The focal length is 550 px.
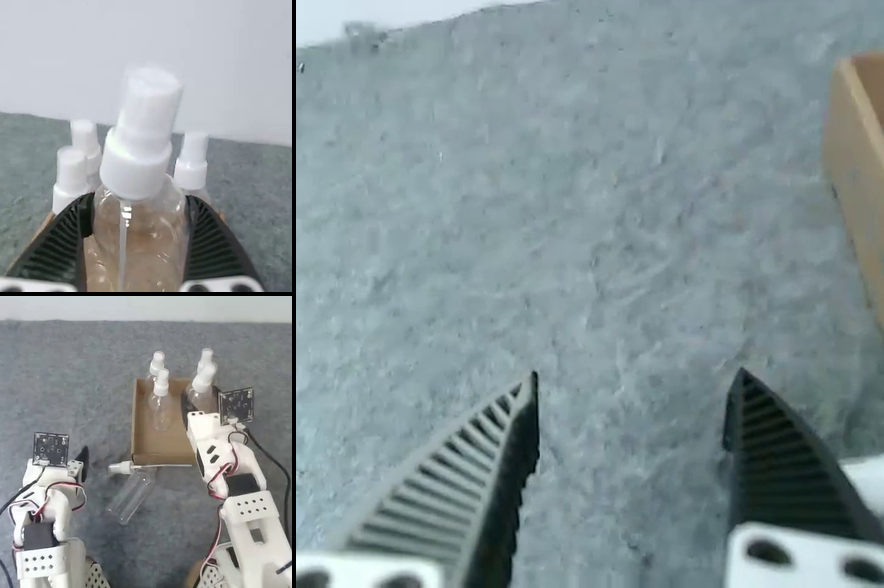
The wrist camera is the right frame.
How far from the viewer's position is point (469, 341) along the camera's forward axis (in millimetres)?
269

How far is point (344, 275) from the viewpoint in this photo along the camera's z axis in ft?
1.023

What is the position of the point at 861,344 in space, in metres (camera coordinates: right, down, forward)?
(0.113, 0.021, 0.229)

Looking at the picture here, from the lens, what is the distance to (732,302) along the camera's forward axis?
252 millimetres

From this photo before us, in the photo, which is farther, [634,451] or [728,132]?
[728,132]

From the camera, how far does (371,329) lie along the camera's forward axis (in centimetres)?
28.5

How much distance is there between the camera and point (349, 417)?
257 mm

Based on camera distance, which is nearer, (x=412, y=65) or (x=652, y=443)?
(x=652, y=443)

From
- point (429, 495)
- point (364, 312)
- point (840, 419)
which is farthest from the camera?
point (364, 312)

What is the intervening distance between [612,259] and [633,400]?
7.8 cm

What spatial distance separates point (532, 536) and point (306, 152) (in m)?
0.314

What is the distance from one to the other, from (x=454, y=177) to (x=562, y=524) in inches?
8.86

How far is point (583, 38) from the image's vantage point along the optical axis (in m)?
0.416

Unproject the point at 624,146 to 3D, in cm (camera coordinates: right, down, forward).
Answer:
(2.1, -9.0, 33.8)

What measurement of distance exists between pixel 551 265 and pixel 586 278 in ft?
0.076

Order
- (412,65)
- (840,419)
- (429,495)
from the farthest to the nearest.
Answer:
(412,65)
(840,419)
(429,495)

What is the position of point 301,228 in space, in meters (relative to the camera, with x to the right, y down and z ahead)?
(-0.176, -0.040, 0.341)

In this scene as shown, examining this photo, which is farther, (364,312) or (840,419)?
(364,312)

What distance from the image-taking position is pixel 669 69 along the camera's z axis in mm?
376

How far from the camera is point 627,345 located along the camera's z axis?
249 millimetres

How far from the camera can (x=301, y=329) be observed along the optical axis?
0.962ft

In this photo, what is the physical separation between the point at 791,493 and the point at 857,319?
0.564ft
